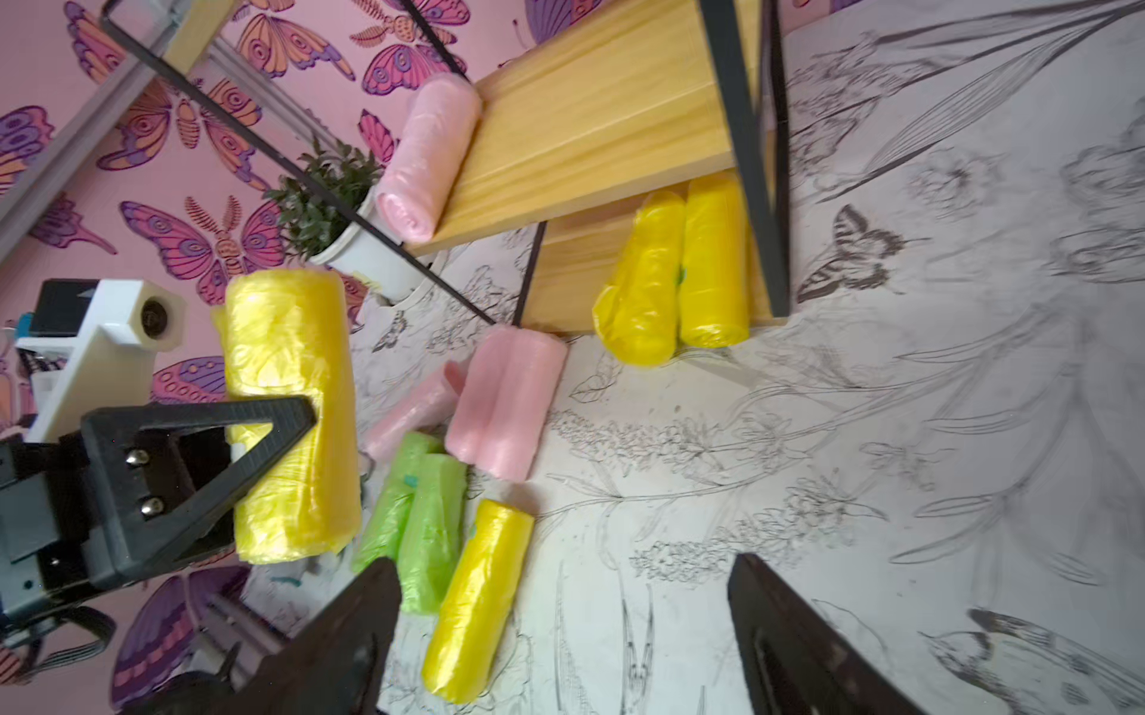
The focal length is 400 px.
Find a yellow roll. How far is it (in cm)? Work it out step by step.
Position in the image: (478, 594)
Endpoints: (446, 593), (510, 614)
Span in the image = √((510 − 446)² + (614 − 593)²) = 67 px
Real span ≈ 5.6 cm
Distance from the camera = focal length × real span / span in the image = 400 × 5.6 / 67 = 33.4 cm
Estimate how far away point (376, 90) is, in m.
0.676
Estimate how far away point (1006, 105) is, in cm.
30.4
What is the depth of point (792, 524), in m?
0.271
